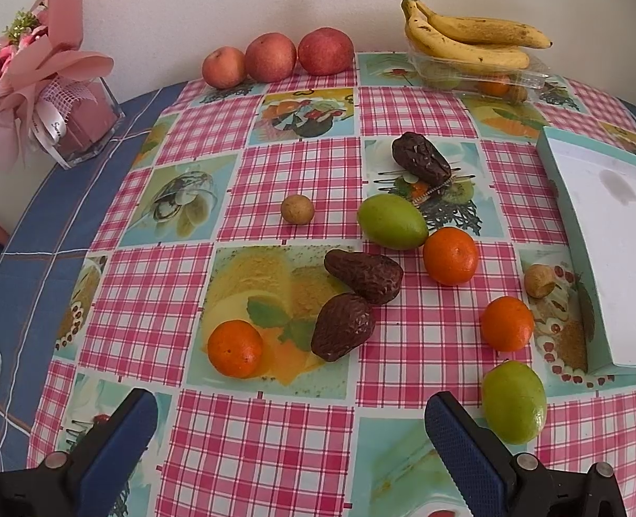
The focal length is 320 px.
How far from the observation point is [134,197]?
0.325m

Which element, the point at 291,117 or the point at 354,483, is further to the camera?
the point at 291,117

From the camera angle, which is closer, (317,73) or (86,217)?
(86,217)

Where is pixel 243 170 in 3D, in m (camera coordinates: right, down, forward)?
(-0.073, -0.089, 0.310)

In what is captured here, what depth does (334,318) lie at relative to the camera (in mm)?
185

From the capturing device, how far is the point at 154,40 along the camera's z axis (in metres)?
0.423

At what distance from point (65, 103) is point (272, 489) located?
1.611ft

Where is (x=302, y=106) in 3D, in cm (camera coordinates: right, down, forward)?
(-1.5, -18.1, 35.2)

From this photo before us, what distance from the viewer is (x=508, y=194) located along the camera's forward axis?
0.250 metres

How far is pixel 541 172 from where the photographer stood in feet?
0.838

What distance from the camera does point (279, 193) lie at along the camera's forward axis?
284 millimetres

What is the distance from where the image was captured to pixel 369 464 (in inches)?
6.18

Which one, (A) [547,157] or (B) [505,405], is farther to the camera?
(A) [547,157]

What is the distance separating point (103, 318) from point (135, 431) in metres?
0.216

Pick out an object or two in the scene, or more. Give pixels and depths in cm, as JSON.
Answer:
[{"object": "bench", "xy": [262, 452], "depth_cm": 16.8}]

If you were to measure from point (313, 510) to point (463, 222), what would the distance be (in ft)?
0.753

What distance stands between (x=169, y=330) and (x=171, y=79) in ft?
1.649

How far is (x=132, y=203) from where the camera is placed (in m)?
0.320
